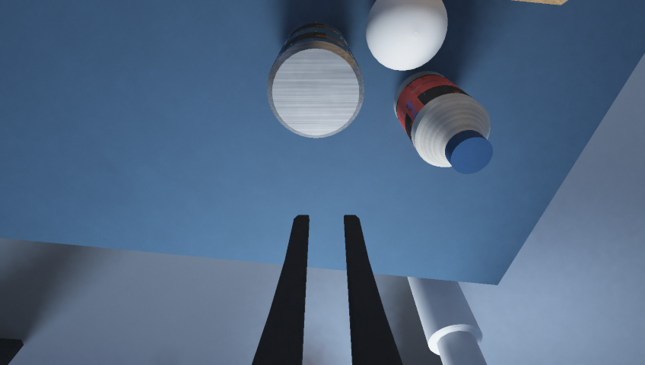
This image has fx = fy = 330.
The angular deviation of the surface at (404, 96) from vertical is 0°.
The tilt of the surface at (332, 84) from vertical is 90°.
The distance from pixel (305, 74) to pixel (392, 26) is 9 cm.
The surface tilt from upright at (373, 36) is 24°.
